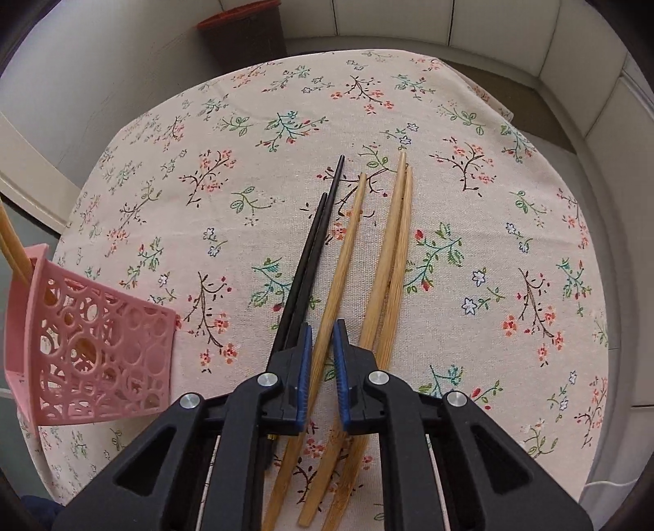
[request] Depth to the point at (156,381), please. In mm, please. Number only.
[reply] 114
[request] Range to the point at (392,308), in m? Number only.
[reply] 0.12
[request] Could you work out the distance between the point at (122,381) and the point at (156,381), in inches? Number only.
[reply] 1
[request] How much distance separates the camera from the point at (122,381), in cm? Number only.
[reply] 9
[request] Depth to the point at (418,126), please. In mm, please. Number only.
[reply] 163
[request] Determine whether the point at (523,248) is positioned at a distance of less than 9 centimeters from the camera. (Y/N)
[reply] N
